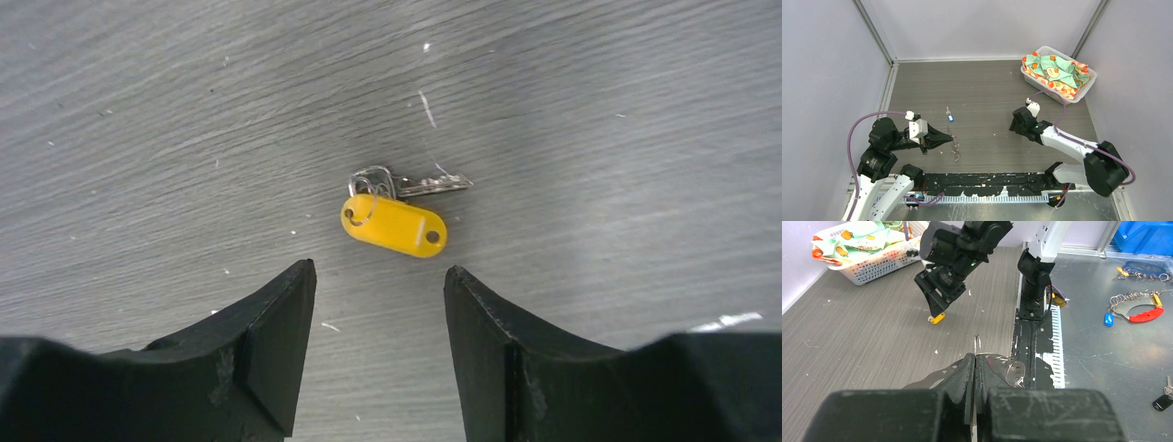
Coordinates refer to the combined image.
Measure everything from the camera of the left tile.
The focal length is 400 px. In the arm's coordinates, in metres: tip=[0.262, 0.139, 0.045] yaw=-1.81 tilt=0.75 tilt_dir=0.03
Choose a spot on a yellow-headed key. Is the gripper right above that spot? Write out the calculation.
Yellow-headed key: pixel (395, 225)
Going straight down, the gripper lands at: (398, 252)
Gap right in the picture ≈ 0.001 m
Gap up in the picture ≈ 0.015 m
Picture right, in the arm's axes = (cos(yaw), sin(yaw)) = (cos(-1.81), sin(-1.81)) = (-0.237, -0.972)
Picture up, in the arm's axes = (-sin(yaw), cos(yaw)) = (0.972, -0.237)
Move = gap right × picture right + gap up × picture up = 0.001 × (-0.237, -0.972) + 0.015 × (0.972, -0.237) = (0.014, -0.005) m
Goal = tip + move = (0.262, 0.139) + (0.014, -0.005) = (0.276, 0.134) m
Distance to move = √(0.014² + (-0.005)²) = 0.015 m
Lined up (within 0.02 m)? 0.015 < 0.02, so yes
